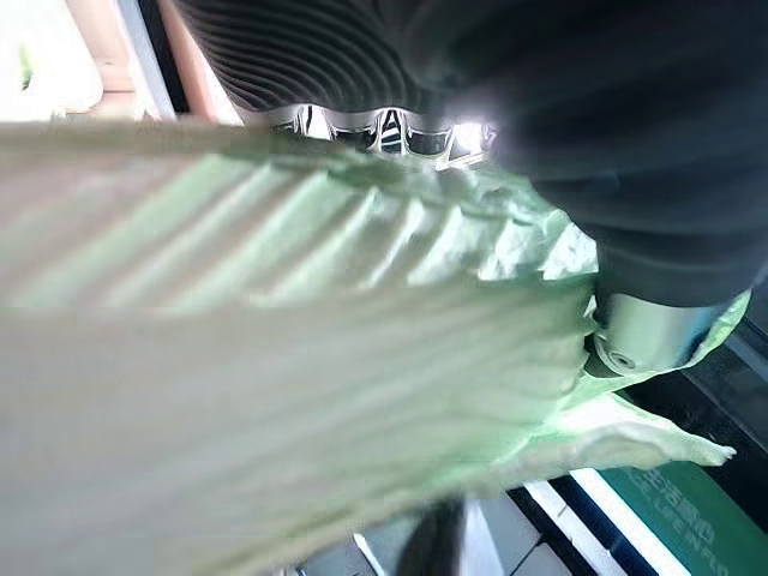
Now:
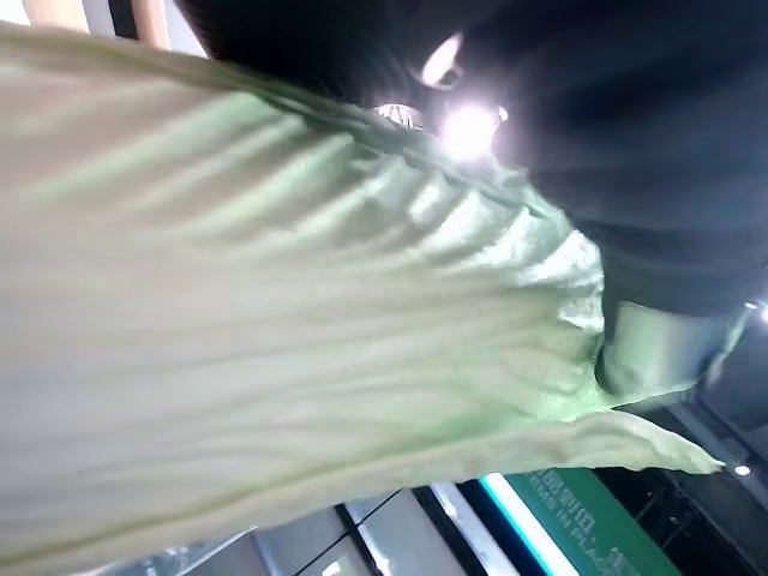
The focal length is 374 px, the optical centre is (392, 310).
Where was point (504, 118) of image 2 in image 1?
moved
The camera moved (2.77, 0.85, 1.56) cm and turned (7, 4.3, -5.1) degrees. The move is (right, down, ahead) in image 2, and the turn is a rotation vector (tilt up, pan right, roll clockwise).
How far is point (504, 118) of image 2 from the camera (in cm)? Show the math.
Match in image 1: it moved, so can't triangulate
Depth ≈ 6.3 cm
